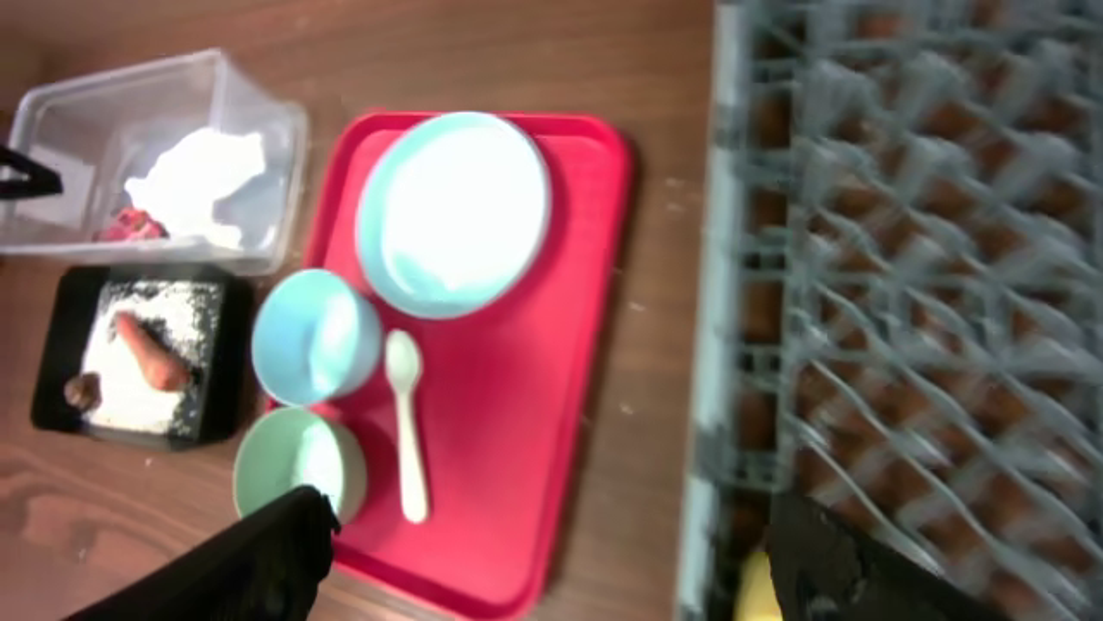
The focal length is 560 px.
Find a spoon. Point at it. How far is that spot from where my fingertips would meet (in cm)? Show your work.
Where the fingertips would meet: pixel (544, 514), depth ≈ 9.5 cm
Spoon: pixel (404, 356), depth ≈ 48.2 cm
Ahead = object depth - fingertip depth = 48.2 - 9.5 = 38.7 cm
Right of the fingertips ≈ -12.2 cm
Down from the fingertips ≈ 0.6 cm
Straight-line distance = sqrt(ahead^2 + right^2 + down^2) = sqrt(38.7^2 + (-12.2)^2 + 0.6^2) = 40.6 cm
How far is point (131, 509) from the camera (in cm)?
58.5
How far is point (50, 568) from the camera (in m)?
0.613
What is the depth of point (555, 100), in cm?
48.9
